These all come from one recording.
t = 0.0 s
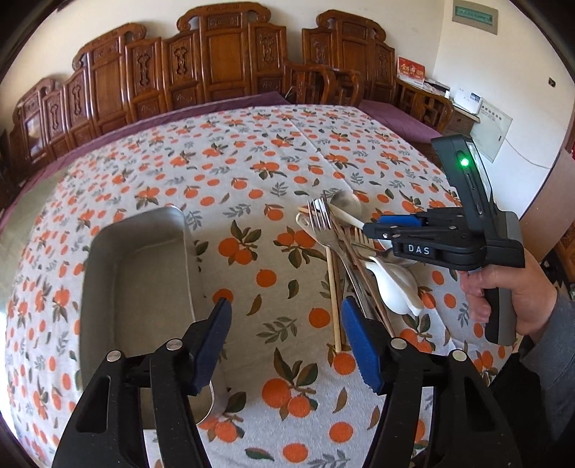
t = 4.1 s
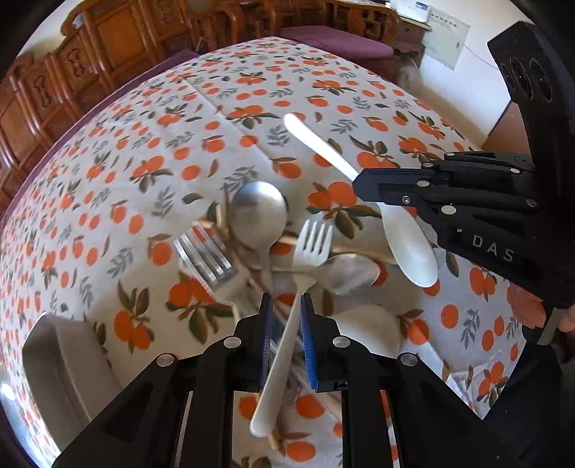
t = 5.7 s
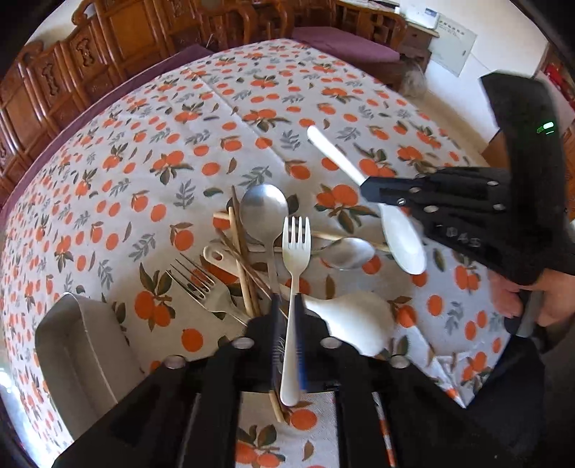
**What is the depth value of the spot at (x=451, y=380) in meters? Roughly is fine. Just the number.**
0.15

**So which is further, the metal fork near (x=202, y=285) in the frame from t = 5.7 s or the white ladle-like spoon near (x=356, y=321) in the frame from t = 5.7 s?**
metal fork

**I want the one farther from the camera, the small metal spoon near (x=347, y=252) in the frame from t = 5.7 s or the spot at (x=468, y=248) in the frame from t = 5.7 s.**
small metal spoon near (x=347, y=252) in the frame from t = 5.7 s

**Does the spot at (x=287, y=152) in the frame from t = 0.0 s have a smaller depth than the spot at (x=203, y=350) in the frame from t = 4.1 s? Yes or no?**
No.

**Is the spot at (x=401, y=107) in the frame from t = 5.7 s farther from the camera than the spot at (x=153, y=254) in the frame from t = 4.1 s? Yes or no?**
Yes.

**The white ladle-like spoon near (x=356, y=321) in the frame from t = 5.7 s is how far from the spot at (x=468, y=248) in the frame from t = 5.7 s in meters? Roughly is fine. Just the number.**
0.09

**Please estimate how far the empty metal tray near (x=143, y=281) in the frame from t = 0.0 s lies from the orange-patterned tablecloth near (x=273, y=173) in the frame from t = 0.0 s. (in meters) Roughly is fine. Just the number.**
0.25

